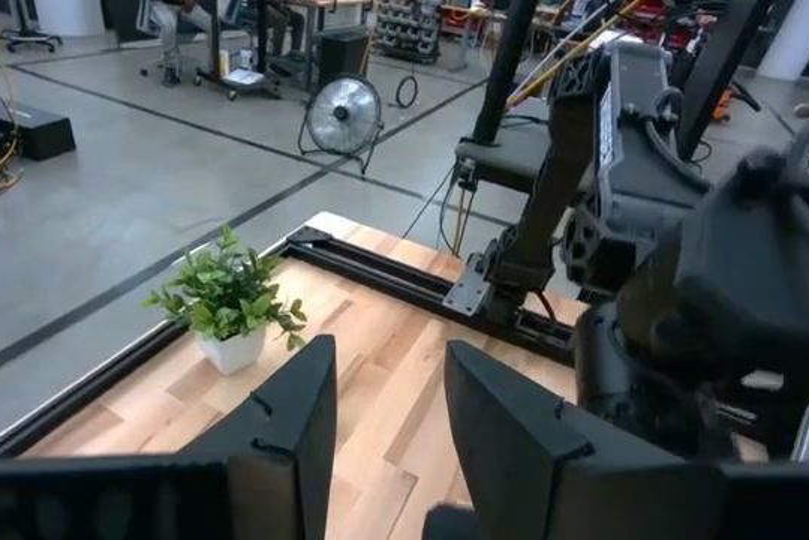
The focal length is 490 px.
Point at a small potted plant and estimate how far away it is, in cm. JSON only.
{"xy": [217, 299], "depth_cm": 55.0}
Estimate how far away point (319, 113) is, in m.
3.318
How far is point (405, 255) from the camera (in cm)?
89.4
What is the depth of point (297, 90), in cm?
466.0
